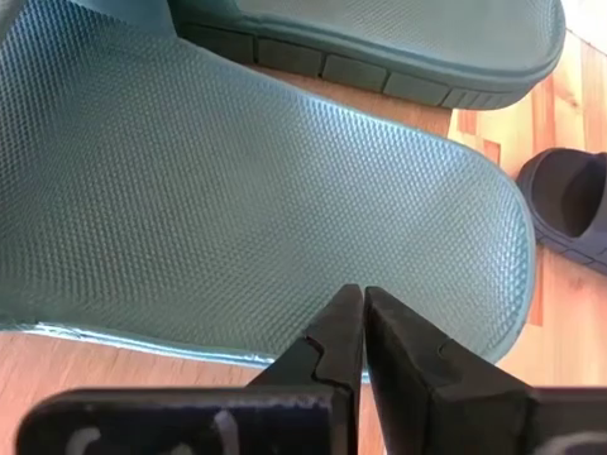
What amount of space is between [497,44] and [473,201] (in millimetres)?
74

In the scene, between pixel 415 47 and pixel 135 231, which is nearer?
pixel 135 231

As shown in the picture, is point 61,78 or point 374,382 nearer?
point 374,382

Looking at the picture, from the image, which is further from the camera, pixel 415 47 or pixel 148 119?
pixel 415 47

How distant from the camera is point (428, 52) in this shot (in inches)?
5.90

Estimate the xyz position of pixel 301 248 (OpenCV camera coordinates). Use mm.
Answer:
(0, 6, 113)

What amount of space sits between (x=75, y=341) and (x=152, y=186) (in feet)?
0.18

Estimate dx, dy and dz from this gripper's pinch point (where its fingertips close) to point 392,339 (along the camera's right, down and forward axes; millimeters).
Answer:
(0, 1, -34)

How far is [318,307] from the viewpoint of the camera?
0.354ft

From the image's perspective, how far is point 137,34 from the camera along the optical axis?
0.12m

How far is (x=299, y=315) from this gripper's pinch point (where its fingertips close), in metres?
0.02

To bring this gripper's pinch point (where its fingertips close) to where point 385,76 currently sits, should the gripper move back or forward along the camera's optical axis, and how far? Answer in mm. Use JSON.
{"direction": "forward", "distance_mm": 49}

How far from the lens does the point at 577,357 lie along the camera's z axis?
0.30 meters

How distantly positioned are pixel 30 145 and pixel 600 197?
0.36 metres

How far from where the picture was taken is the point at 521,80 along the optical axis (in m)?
0.15

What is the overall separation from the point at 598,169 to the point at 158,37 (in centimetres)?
34.7

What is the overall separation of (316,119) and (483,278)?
6.9cm

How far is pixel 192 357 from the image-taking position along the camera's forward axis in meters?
0.10

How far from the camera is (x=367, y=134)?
0.13 metres

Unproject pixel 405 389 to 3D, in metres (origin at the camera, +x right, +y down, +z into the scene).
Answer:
(0.017, 0.027, 0.068)

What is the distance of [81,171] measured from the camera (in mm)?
108

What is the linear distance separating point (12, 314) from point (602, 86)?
0.52 meters

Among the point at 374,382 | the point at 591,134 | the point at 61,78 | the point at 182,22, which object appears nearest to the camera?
the point at 374,382

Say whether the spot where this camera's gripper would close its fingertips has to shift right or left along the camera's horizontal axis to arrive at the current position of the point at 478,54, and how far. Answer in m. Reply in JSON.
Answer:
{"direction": "right", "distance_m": 0.051}

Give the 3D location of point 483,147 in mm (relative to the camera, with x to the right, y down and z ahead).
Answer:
(162, -72, 358)

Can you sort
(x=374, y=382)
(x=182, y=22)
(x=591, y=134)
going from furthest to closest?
(x=591, y=134) → (x=182, y=22) → (x=374, y=382)

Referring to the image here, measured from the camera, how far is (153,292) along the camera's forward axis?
10.2 cm
